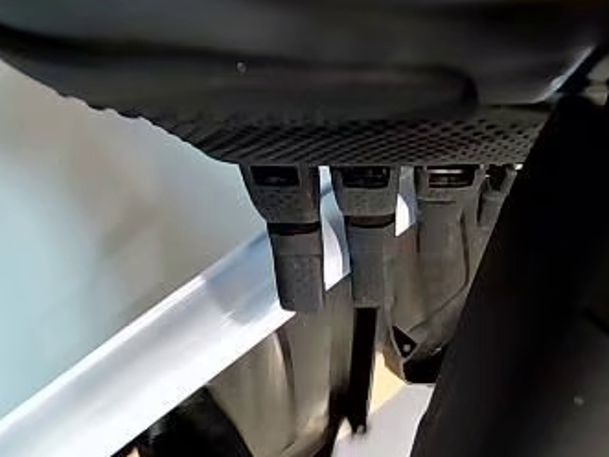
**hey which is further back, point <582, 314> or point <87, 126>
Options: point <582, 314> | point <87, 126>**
point <87, 126>

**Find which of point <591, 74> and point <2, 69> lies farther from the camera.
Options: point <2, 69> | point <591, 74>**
point <2, 69>

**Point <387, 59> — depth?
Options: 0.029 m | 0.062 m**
0.062 m

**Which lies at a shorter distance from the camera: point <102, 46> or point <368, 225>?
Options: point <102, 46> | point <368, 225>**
point <102, 46>

